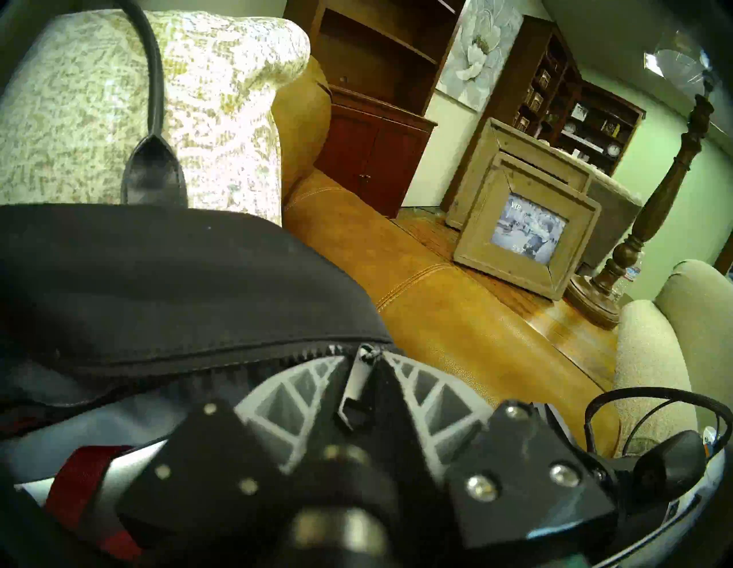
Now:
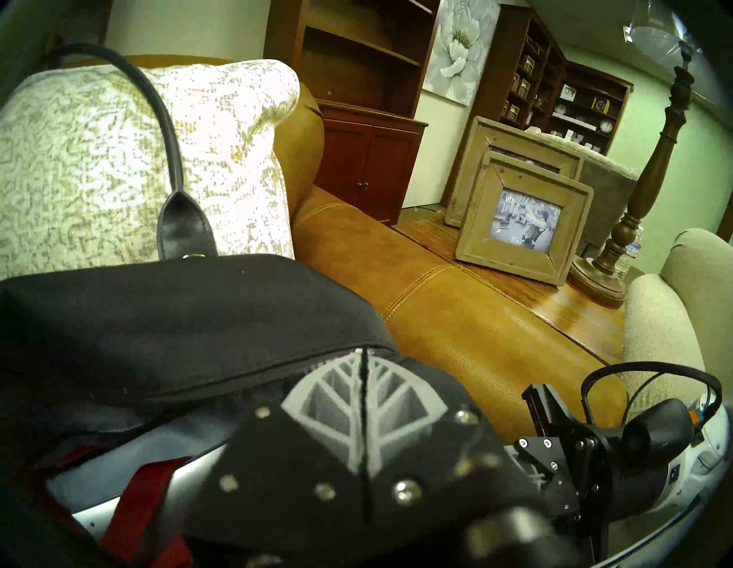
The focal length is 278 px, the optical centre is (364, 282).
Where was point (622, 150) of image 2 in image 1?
[628, 175]
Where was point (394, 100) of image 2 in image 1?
[406, 97]
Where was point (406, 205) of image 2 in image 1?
[405, 204]
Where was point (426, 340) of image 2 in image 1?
[416, 341]
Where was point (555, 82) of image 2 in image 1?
[569, 100]
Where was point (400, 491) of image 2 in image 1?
out of view
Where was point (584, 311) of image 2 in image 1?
[577, 329]
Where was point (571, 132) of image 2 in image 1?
[577, 151]
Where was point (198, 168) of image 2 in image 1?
[180, 113]
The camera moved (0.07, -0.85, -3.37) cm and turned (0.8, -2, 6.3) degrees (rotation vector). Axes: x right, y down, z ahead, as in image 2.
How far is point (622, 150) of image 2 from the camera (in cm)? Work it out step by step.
Same point in image 1: (628, 175)
Lens distortion: too large to triangulate
Estimated depth ≈ 283.3 cm
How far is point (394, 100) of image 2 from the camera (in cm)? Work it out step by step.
Same point in image 1: (406, 97)
Lens distortion: too large to triangulate
Estimated depth ≈ 175.6 cm
